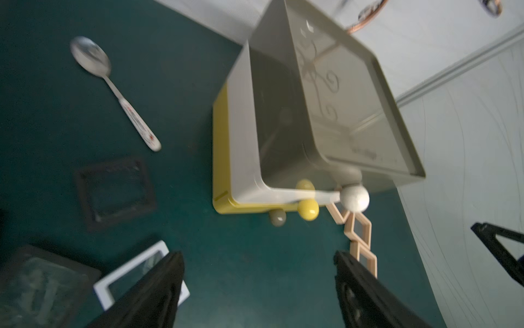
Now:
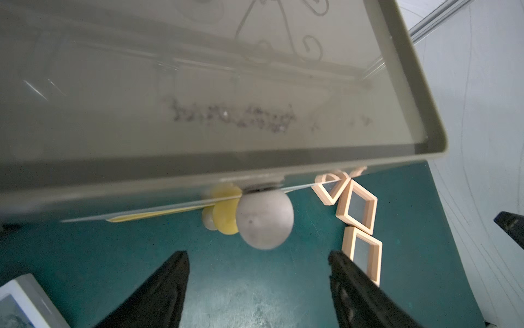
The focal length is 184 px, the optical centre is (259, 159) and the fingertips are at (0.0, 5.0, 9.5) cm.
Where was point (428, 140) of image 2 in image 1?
[416, 172]
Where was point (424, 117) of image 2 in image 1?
[412, 157]
